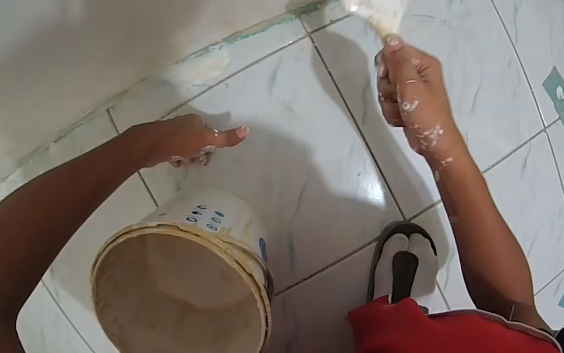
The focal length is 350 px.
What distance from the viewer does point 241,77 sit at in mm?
446

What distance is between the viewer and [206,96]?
1.470 ft

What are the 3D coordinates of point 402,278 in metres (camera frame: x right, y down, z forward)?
(0.160, 0.141, 0.441)

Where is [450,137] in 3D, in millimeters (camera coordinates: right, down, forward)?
(154, -35, 292)

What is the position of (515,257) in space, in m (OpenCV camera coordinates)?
(0.247, 0.092, 0.306)

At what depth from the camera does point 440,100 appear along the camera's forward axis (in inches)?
11.11

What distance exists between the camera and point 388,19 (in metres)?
0.29

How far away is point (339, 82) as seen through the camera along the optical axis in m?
0.45

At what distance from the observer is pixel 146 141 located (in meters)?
0.32

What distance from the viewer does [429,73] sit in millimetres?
290

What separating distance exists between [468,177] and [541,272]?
41.8 cm

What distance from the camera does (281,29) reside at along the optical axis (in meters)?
0.44

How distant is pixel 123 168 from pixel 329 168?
26.9 cm

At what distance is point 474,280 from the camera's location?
33.0cm

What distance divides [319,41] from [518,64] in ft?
1.07
